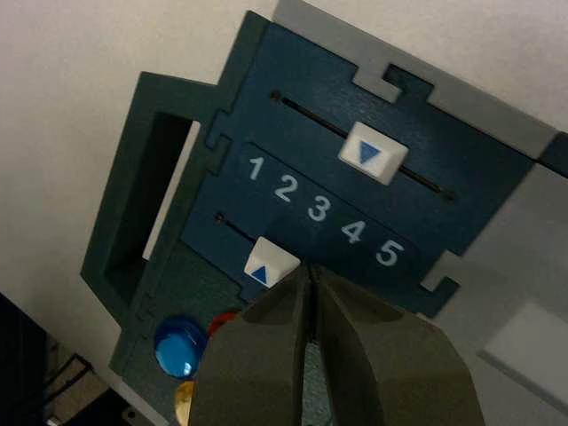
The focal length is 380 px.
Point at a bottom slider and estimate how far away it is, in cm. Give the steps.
Location: (272, 263)
Endpoints: (259, 283), (281, 248)
Span in the image = √((281 − 259)² + (283 − 248)²) = 41 px
True span ≈ 1.6 cm
Distance = focal length × true span ÷ span in the image = 380 × 1.6 ÷ 41 = 14.8 cm
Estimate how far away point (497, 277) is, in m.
0.125
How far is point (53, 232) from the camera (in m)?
0.343
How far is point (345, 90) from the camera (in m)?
0.130
